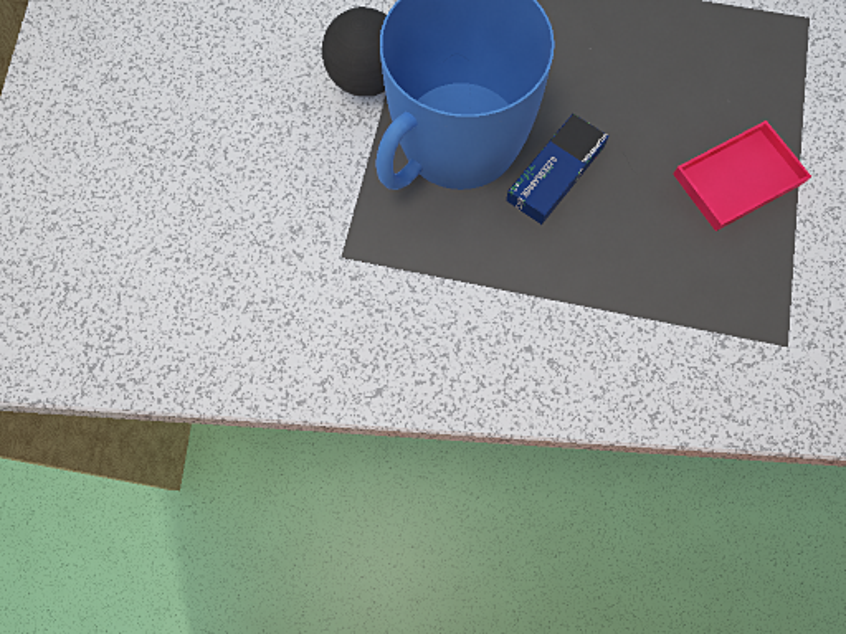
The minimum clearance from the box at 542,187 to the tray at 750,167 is 4.9 cm.
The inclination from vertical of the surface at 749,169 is 90 degrees.
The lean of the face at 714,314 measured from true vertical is 90 degrees.
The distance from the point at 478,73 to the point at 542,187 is 9.6 cm.
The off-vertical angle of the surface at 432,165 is 8 degrees.
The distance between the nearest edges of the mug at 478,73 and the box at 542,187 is 1.0 cm.
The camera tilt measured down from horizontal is 72 degrees.
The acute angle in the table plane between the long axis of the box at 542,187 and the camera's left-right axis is 52 degrees.
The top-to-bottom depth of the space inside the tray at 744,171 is 0.8 cm.
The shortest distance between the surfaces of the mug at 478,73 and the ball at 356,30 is 0.7 cm.
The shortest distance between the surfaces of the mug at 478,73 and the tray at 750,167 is 10.2 cm.
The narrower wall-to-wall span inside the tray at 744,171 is 4.5 cm.
